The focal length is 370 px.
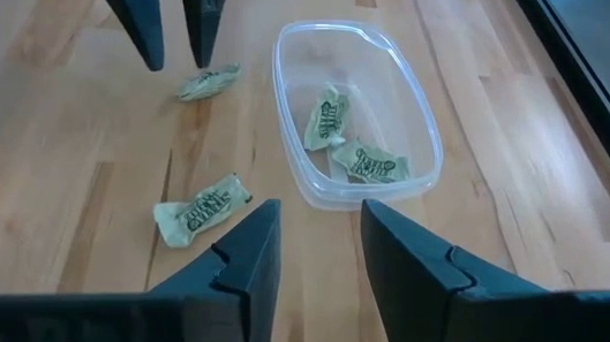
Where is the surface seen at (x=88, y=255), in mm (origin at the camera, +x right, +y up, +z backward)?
(-120, -47, -205)

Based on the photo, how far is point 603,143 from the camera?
0.332 meters

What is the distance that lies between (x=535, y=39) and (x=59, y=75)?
1.502 ft

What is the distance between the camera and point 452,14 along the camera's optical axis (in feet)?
1.319

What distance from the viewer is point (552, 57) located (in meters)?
0.390

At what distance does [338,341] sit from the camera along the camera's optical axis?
207mm

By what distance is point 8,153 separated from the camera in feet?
0.741

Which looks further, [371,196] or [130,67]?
[130,67]

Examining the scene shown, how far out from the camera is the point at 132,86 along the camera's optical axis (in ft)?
0.891

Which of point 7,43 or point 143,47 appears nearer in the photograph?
point 143,47

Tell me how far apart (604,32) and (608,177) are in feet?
8.161

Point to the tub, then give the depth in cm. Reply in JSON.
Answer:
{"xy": [356, 113], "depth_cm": 29.7}

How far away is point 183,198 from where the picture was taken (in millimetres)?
234

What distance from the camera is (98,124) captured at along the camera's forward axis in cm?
24.9

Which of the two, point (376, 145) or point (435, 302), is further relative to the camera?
point (376, 145)

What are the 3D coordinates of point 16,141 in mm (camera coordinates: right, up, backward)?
(-184, 19, -231)

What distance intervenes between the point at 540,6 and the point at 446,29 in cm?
12.4

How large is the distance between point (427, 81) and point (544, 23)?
18.5cm
